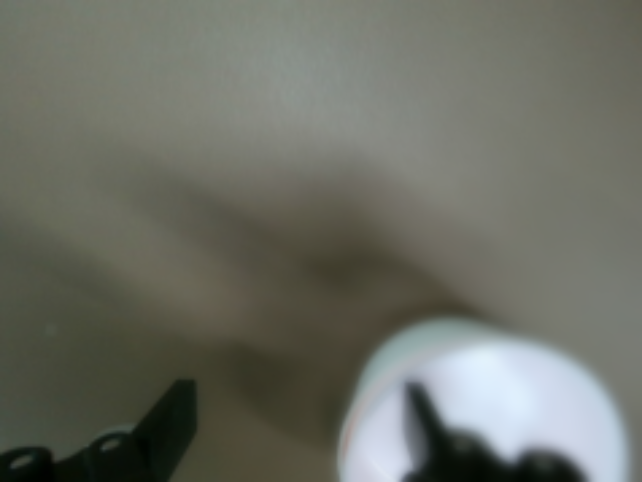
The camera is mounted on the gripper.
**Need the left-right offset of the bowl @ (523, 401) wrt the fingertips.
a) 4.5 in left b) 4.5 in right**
b

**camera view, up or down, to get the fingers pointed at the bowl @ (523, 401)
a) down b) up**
a

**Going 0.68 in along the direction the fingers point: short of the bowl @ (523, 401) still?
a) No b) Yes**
b

